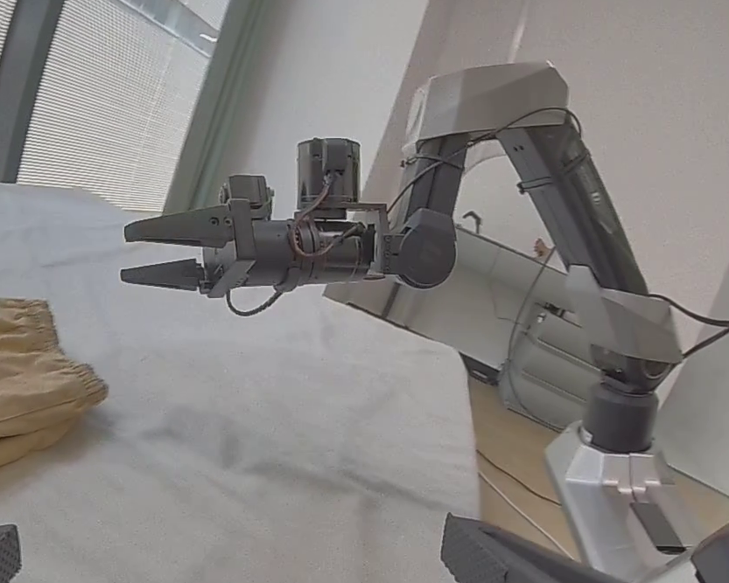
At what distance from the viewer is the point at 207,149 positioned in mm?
2023

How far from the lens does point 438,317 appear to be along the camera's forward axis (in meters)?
2.91

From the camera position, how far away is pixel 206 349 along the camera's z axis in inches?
24.73

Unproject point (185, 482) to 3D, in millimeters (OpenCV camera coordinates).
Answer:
(-151, 171, 360)

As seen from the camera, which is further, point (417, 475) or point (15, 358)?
point (417, 475)

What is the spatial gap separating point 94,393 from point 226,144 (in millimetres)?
1982

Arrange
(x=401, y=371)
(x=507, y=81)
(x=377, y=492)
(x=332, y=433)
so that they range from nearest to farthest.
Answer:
(x=507, y=81) < (x=377, y=492) < (x=332, y=433) < (x=401, y=371)

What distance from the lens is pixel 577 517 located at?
0.43m

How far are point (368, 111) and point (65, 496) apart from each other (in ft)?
6.83

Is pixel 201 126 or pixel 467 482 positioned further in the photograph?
pixel 201 126

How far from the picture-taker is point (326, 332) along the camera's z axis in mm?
946

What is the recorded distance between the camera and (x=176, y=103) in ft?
6.22

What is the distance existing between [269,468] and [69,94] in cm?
154.9

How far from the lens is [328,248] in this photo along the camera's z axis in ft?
1.21

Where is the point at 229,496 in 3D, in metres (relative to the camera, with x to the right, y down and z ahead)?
(-0.113, 0.185, 0.372)

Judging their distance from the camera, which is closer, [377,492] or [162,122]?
[377,492]

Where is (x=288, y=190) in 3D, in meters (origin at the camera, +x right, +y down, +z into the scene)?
(-0.351, -0.490, 2.146)

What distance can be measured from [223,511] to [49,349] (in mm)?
237

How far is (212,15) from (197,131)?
586 mm

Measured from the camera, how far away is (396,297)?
2.83 m

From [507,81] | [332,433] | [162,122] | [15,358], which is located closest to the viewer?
[15,358]

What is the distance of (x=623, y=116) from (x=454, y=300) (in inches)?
60.84

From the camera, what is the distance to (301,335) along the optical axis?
2.829ft
